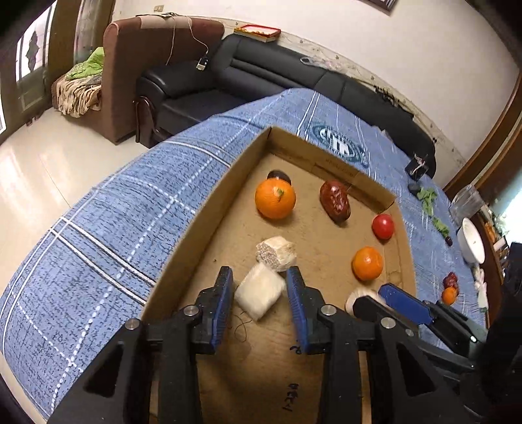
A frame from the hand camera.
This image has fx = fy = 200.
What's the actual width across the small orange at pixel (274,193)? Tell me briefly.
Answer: Roughly 0.035 metres.
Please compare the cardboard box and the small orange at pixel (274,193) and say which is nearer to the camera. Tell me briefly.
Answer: Should be the cardboard box.
